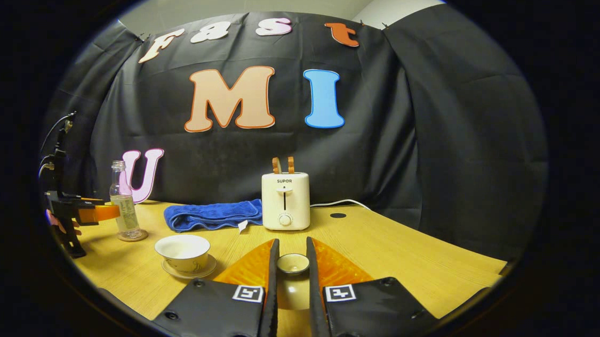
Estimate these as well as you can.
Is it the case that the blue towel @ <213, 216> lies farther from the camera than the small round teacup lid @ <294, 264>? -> Yes
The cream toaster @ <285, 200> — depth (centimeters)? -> 44.8
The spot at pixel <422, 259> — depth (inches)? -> 8.8
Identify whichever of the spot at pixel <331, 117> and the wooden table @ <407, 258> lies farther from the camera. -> spot at pixel <331, 117>
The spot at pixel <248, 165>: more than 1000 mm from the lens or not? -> No
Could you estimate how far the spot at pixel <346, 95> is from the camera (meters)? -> 0.708
